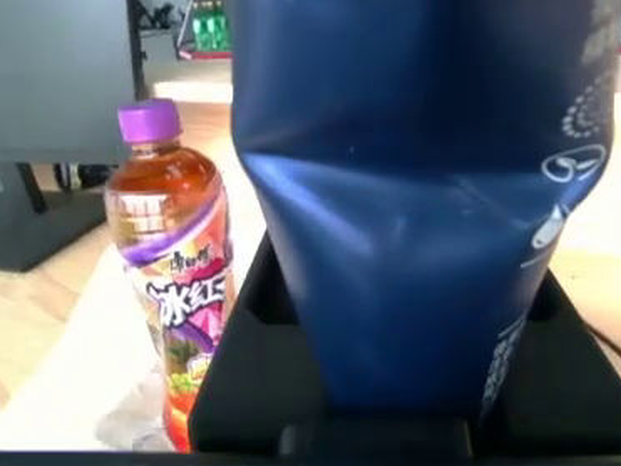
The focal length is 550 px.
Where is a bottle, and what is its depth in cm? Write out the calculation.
Location: (166, 196)
Edge pixels: (133, 283), (229, 262)
Size in the image = √((229 − 133)² + (283 − 262)²) = 98 px
Real size ≈ 5.4 cm
Depth = focal length × real size / size in the image = 550 × 5.4 / 98 = 30.3 cm
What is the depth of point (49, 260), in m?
0.673
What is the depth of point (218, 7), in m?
2.127
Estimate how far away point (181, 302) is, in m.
0.307
